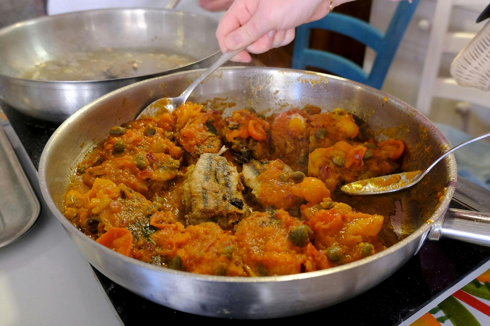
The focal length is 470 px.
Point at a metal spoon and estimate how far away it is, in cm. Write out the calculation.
Pixel: (189, 89)
Edge pixels: (136, 118), (244, 47)
Apparent size = √((244 − 136)² + (118 − 47)²) = 129 px
Real size ≈ 12.6 cm
Depth = focal length × real size ÷ apparent size = 470 × 12.6 ÷ 129 = 45.9 cm
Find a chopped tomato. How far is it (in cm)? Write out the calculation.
Pixel: (311, 190)
Edge pixels: (291, 188), (329, 192)
Apparent size = √((329 − 291)² + (192 − 188)²) = 38 px
Real size ≈ 3.1 cm
Depth = focal length × real size ÷ apparent size = 470 × 3.1 ÷ 38 = 38.3 cm
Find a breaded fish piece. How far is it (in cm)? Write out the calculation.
Pixel: (213, 192)
Edge pixels: (205, 152), (222, 227)
Apparent size = √((222 − 205)² + (227 − 152)²) = 77 px
Real size ≈ 6.1 cm
Depth = focal length × real size ÷ apparent size = 470 × 6.1 ÷ 77 = 37.2 cm
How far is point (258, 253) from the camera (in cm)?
32.0
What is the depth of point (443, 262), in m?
0.35
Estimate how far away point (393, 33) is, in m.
0.63
